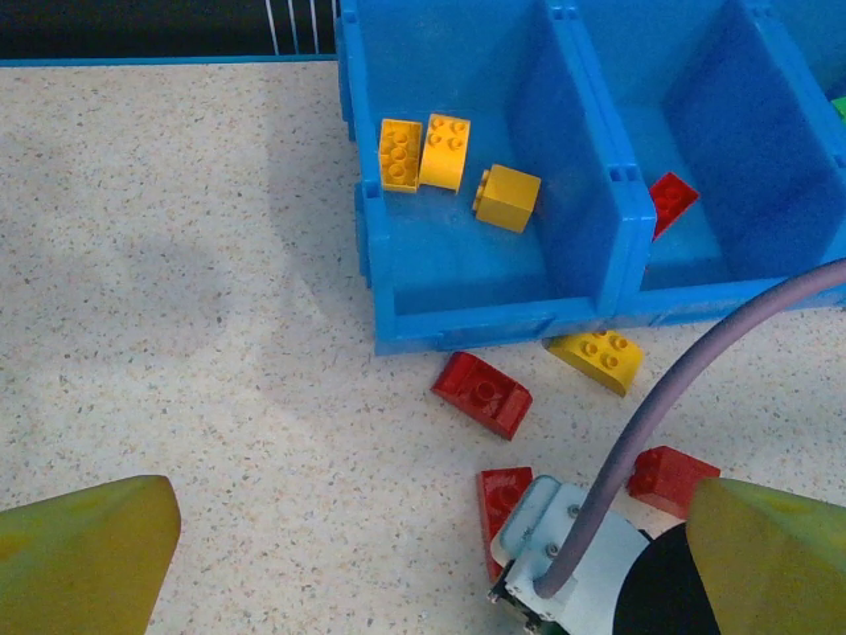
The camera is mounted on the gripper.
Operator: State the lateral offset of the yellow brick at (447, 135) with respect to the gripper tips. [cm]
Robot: Close to 1.1cm right.
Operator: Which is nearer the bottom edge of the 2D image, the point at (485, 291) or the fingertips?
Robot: The fingertips are nearer the bottom of the 2D image than the point at (485, 291).
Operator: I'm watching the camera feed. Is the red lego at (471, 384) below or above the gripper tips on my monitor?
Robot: The red lego at (471, 384) appears above the gripper tips in the frame.
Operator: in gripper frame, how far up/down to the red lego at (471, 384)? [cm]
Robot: Go 12.2cm down.
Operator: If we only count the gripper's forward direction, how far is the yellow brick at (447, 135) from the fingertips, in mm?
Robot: 342mm along the approach axis.
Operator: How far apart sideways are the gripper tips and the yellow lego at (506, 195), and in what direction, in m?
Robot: It's 0.055m right.
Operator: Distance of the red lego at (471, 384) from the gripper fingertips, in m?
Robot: About 0.251m.
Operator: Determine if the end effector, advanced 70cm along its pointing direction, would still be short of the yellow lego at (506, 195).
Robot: no
